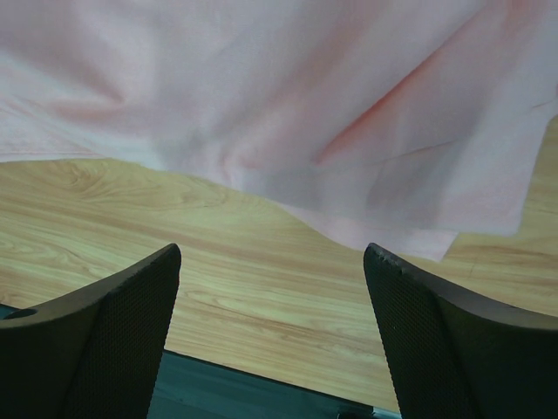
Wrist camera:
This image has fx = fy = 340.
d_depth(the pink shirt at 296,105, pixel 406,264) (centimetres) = 7
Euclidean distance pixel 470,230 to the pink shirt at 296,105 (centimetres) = 12
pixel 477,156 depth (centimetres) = 17
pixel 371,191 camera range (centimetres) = 19
